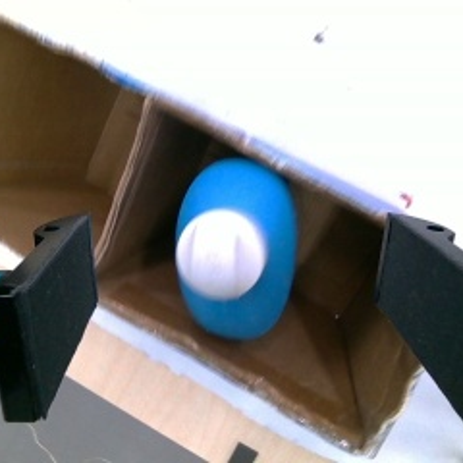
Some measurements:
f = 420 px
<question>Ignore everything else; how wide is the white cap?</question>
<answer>Around 3 cm.</answer>
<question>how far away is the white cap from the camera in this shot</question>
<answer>Around 15 cm.</answer>
